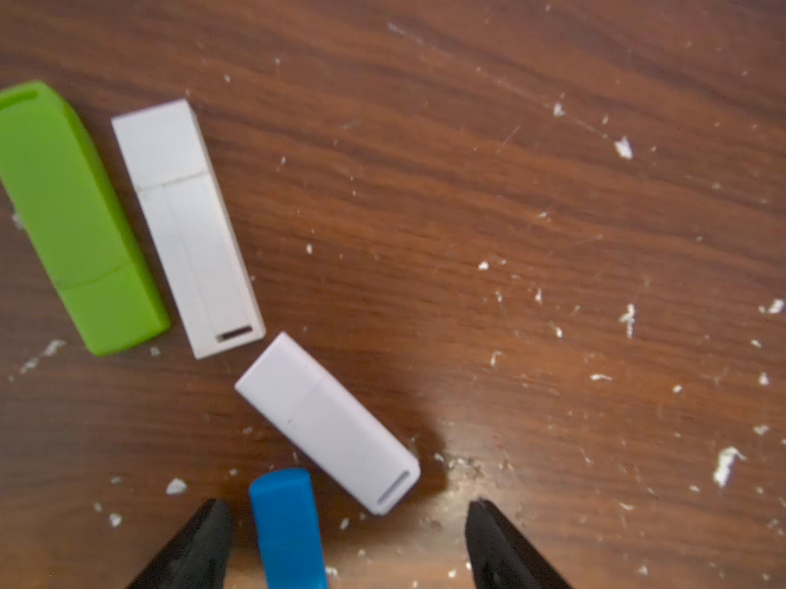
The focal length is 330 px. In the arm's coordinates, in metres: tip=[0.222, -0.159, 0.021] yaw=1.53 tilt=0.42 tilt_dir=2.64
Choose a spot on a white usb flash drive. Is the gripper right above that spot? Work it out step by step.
White usb flash drive: pixel (158, 133)
Spot straight below the gripper: (348, 493)
Error right in the picture ≈ -0.044 m
Error up in the picture ≈ 0.089 m
Picture right, in the arm's axes = (cos(yaw), sin(yaw)) = (cos(1.53), sin(1.53)) = (0.041, 0.999)
Picture up, in the arm's axes = (-sin(yaw), cos(yaw)) = (-0.999, 0.041)
Move = error right * picture right + error up * picture up = -0.044 * (0.041, 0.999) + 0.089 * (-0.999, 0.041) = (-0.091, -0.040) m
Target = tip + move = (0.222, -0.159) + (-0.091, -0.040) = (0.131, -0.199) m
Length of the move = sqrt((-0.091)^2 + (-0.040)^2) = 0.099 m
Lined up (within 0.02 m)? 0.099 >= 0.02, so no
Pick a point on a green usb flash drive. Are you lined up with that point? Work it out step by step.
Green usb flash drive: pixel (40, 148)
Spot straight below the gripper: (348, 493)
Error right in the picture ≈ -0.067 m
Error up in the picture ≈ 0.085 m
Picture right, in the arm's axes = (cos(yaw), sin(yaw)) = (cos(1.53), sin(1.53)) = (0.041, 0.999)
Picture up, in the arm's axes = (-sin(yaw), cos(yaw)) = (-0.999, 0.041)
Move = error right * picture right + error up * picture up = -0.067 * (0.041, 0.999) + 0.085 * (-0.999, 0.041) = (-0.088, -0.063) m
Target = tip + move = (0.222, -0.159) + (-0.088, -0.063) = (0.134, -0.222) m
Length of the move = sqrt((-0.088)^2 + (-0.063)^2) = 0.108 m
Lined up (within 0.02 m)? 0.108 >= 0.02, so no
